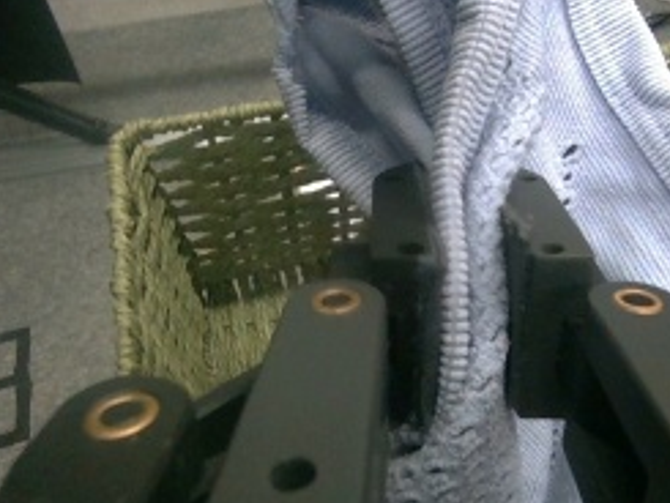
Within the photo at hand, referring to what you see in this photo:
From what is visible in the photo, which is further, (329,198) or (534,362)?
(329,198)

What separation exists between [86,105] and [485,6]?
1.415m

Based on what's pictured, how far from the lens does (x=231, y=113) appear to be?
244mm

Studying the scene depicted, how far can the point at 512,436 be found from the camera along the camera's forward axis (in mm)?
93

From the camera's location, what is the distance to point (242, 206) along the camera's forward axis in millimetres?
287

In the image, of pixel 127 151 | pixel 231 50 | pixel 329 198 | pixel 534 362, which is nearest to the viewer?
pixel 534 362

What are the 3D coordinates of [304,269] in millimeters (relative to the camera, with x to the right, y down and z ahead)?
(-15, 10, 331)

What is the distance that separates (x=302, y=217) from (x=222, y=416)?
9.05 inches

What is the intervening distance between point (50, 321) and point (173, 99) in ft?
1.873

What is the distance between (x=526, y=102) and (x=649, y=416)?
0.233ft

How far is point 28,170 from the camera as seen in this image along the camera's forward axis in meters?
1.233

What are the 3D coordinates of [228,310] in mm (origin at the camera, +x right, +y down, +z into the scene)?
(-55, 31, 323)

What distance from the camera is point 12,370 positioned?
3.290ft

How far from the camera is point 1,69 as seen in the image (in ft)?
3.836

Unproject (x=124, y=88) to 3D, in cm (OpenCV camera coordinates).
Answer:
(-46.0, -36.1, 139.9)

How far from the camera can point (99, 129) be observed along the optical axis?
1253mm

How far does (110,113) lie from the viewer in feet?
4.460

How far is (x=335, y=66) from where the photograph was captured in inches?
5.40

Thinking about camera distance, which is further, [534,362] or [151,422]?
[534,362]

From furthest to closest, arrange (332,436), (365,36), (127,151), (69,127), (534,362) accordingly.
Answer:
1. (69,127)
2. (127,151)
3. (365,36)
4. (534,362)
5. (332,436)

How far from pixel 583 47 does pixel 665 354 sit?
0.369 ft

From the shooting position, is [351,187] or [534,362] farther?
[351,187]

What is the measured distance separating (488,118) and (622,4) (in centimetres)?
8.2
